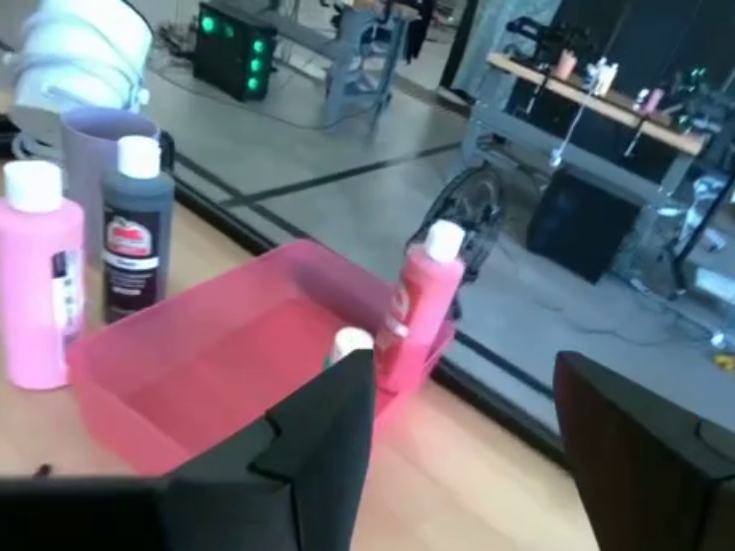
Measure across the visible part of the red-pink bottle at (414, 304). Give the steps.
True size ≈ 4.6 cm
Opposite edges: (395, 297), (446, 316)
Size in pixels = √((446 − 395)² + (316 − 297)²) = 54 px
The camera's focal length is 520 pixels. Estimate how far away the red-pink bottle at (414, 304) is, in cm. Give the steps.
Depth = focal length × true size ÷ size in pixels = 520 × 4.6 ÷ 54 = 44.3 cm
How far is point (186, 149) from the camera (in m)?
2.624
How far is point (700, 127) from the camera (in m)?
2.790
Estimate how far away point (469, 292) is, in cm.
235.6
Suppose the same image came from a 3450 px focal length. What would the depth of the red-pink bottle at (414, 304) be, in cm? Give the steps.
Depth = focal length × true size ÷ size in pixels = 3450 × 4.6 ÷ 54 = 293.9 cm
